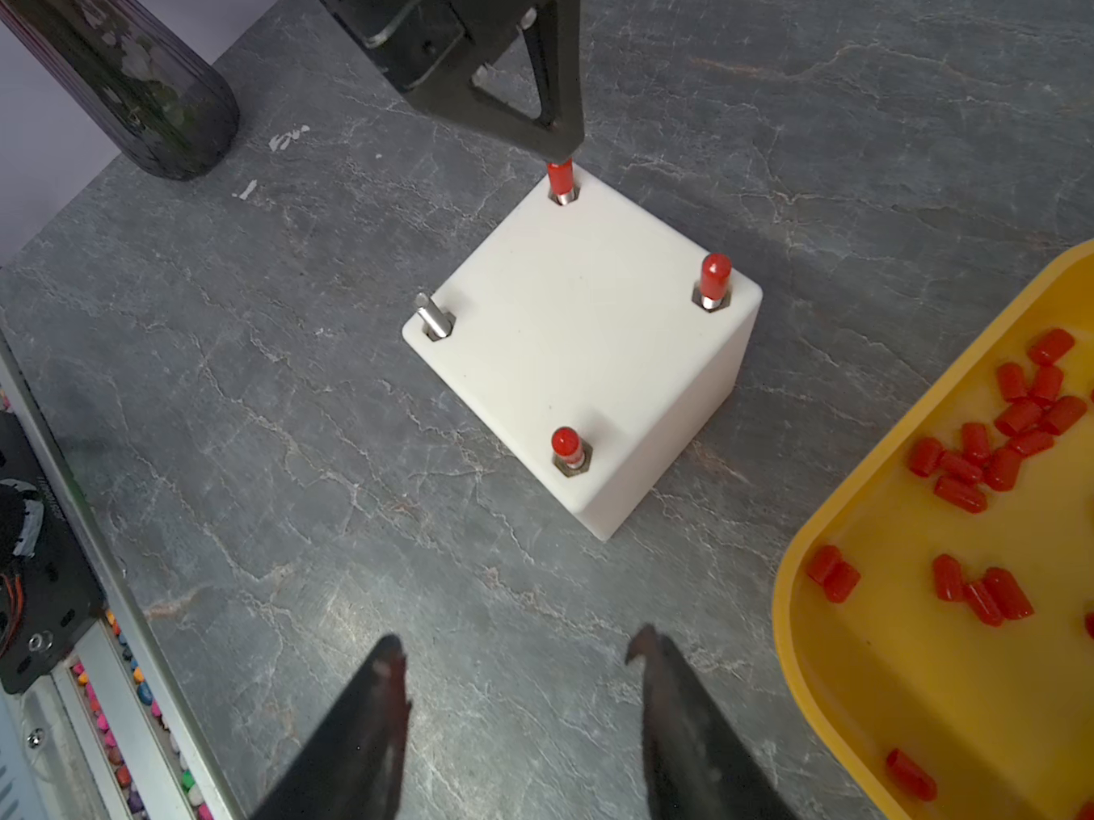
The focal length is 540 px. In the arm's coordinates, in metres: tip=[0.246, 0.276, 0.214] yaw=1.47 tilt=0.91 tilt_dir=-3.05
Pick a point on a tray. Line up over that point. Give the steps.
Tray: at (784, 586)
Spot straight below the gripper: (613, 641)
Gap right in the picture ≈ 0.071 m
Gap up in the picture ≈ 0.020 m
Picture right, in the arm's axes = (cos(yaw), sin(yaw)) = (cos(1.47), sin(1.47)) = (0.101, 0.995)
Picture up, in the arm's axes = (-sin(yaw), cos(yaw)) = (-0.995, 0.101)
Move = gap right · picture right + gap up · picture up = 0.071 · (0.101, 0.995) + 0.020 · (-0.995, 0.101) = (-0.013, 0.073) m
Target = tip + move = (0.246, 0.276) + (-0.013, 0.073) = (0.233, 0.349) m
Length of the move = √((-0.013)² + 0.073²) = 0.074 m
Lined up already (within 0.02 m)? 0.074 ≥ 0.02, so no
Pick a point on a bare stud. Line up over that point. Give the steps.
Bare stud: at (434, 317)
Spot straight below the gripper: (613, 641)
Gap right in the picture ≈ -0.057 m
Gap up in the picture ≈ 0.115 m
Picture right, in the arm's axes = (cos(yaw), sin(yaw)) = (cos(1.47), sin(1.47)) = (0.101, 0.995)
Picture up, in the arm's axes = (-sin(yaw), cos(yaw)) = (-0.995, 0.101)
Move = gap right · picture right + gap up · picture up = -0.057 · (0.101, 0.995) + 0.115 · (-0.995, 0.101) = (-0.120, -0.045) m
Target = tip + move = (0.246, 0.276) + (-0.120, -0.045) = (0.126, 0.231) m
Length of the move = √((-0.120)² + (-0.045)²) = 0.128 m
Lined up already (within 0.02 m)? 0.128 ≥ 0.02, so no
